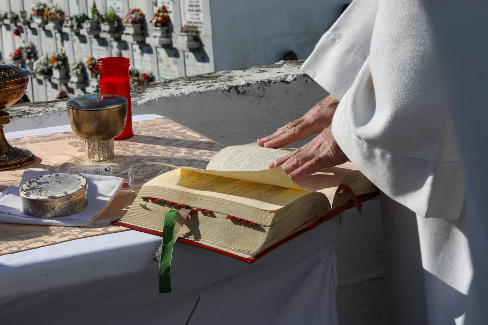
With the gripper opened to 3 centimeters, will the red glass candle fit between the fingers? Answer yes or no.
No.

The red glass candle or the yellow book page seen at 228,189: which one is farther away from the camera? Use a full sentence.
As for the red glass candle and the yellow book page seen at 228,189, the farther away is the red glass candle.

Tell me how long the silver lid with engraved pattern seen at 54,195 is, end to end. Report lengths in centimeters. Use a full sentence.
In real life, the silver lid with engraved pattern seen at 54,195 is about 11 centimeters long.

